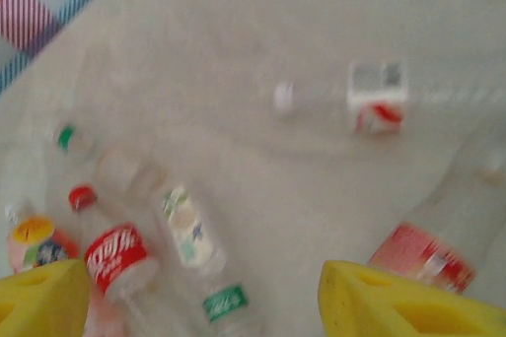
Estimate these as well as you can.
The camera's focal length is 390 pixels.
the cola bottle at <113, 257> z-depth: 365mm
